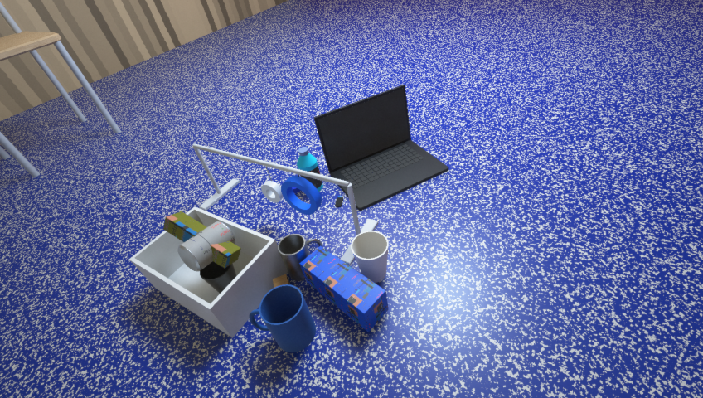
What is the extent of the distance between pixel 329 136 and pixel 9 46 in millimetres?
1346

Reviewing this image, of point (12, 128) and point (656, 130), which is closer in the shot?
point (656, 130)

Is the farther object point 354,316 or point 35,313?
point 35,313

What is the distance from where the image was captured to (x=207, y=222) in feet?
3.037

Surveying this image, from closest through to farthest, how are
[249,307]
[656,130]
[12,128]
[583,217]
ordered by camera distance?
[249,307], [583,217], [656,130], [12,128]

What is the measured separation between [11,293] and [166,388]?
654 millimetres

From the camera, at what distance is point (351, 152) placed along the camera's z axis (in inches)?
44.51

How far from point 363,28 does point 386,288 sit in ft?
7.199

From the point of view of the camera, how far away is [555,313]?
678 millimetres

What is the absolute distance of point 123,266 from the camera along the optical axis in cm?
96.0

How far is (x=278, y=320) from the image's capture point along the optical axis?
0.733m

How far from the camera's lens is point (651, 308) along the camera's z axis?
657 millimetres

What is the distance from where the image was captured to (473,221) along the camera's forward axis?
89.3 cm

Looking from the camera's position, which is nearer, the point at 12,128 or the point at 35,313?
the point at 35,313

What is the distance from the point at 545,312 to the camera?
2.240 ft

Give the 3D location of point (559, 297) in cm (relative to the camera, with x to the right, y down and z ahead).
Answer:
(43.5, 20.6, 70.2)

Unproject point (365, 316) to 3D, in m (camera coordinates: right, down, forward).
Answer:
(0.027, 0.232, 0.664)

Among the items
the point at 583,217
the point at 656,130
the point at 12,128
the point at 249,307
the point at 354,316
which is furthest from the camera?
the point at 12,128

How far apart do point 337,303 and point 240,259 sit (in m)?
0.325

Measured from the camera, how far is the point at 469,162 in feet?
3.554

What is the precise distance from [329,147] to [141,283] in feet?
2.163

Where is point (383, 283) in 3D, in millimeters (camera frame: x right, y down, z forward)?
(75, 199, 791)

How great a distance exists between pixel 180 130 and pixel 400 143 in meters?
1.069
